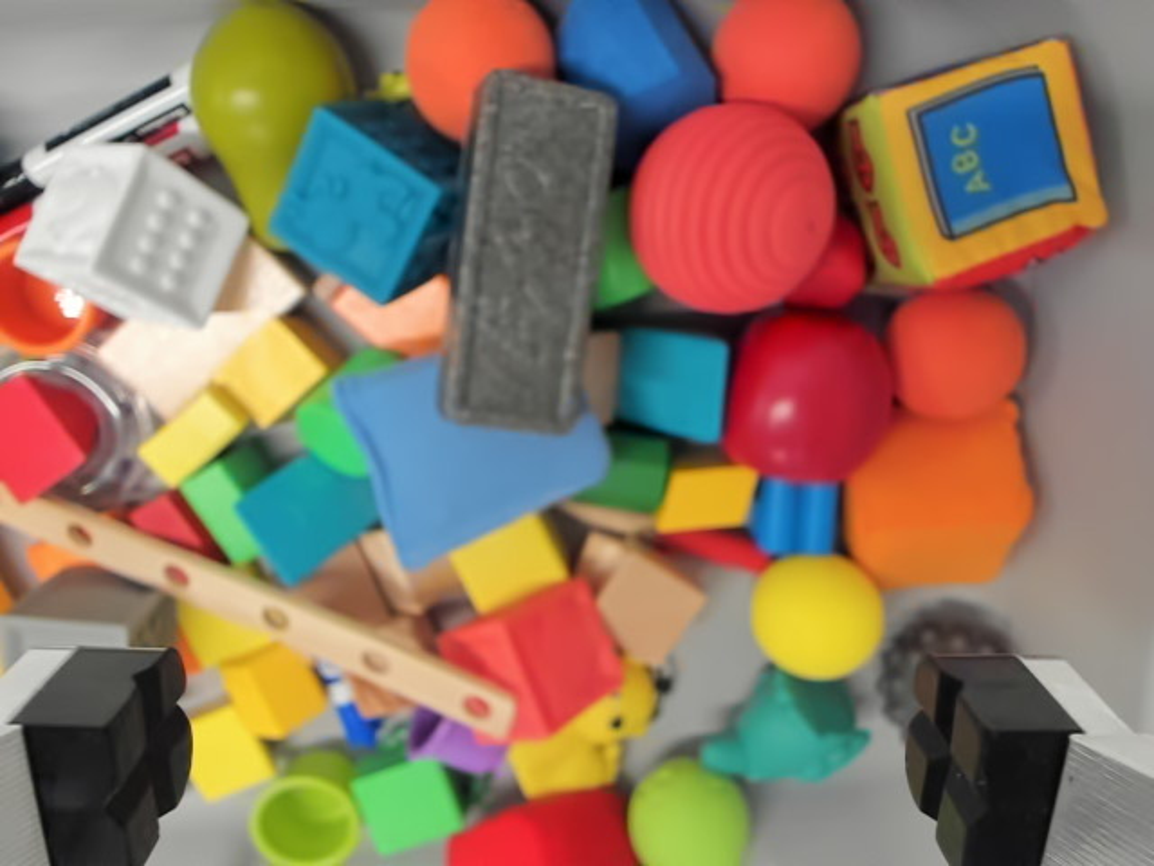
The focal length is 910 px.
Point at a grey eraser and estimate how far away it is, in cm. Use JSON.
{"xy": [527, 253], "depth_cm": 33.9}
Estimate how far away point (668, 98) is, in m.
0.36
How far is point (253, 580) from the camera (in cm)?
41.8
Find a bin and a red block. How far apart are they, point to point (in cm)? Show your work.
Bin: pixel (1100, 388), depth ~ 41.9 cm
Red block: pixel (536, 655), depth ~ 40.1 cm
Gap across the image ~ 28.2 cm
Depth gap = 41.9 - 40.1 = 1.8 cm
Total distance = sqrt(gap across the image**2 + depth gap**2) = sqrt(28.2**2 + 1.8**2) = 28.3 cm
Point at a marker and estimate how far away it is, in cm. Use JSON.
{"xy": [98, 127], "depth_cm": 39.9}
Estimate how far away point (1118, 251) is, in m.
0.40
